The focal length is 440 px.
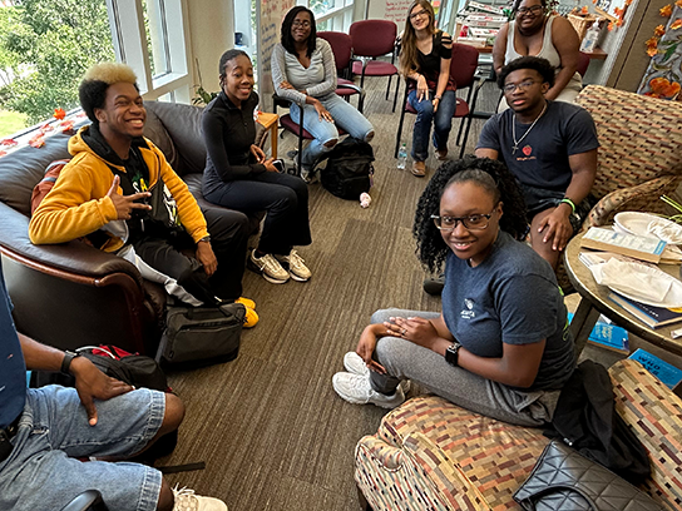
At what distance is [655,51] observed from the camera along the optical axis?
3.57m

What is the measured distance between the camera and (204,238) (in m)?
2.03

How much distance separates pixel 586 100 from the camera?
270cm

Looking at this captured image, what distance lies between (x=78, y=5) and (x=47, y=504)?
289cm

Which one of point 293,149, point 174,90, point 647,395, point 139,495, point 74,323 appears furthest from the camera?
point 293,149

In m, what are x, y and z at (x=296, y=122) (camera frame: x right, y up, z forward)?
(-0.37, 1.04, 3.39)

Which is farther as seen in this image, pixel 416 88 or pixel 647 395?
pixel 416 88

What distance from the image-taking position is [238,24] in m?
4.04

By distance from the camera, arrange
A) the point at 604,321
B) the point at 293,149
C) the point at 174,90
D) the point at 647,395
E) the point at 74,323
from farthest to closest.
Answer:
1. the point at 293,149
2. the point at 174,90
3. the point at 604,321
4. the point at 74,323
5. the point at 647,395

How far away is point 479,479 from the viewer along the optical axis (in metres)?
1.24

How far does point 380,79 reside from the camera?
634 centimetres

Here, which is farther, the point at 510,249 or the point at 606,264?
the point at 606,264

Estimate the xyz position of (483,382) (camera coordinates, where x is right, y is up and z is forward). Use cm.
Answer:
(40, -38, 146)

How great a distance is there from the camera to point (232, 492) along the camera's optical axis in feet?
5.09

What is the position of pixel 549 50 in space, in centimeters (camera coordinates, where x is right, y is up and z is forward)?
(131, 136, 318)

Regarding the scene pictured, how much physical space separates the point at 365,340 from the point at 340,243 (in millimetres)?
1402

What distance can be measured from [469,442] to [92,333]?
4.41 ft

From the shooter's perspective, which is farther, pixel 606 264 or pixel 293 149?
pixel 293 149

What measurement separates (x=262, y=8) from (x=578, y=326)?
10.7 feet

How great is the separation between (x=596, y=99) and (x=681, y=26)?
1.40 metres

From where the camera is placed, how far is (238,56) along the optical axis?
7.35ft

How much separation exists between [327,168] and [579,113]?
1.70 metres

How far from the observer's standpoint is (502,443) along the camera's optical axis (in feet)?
4.43
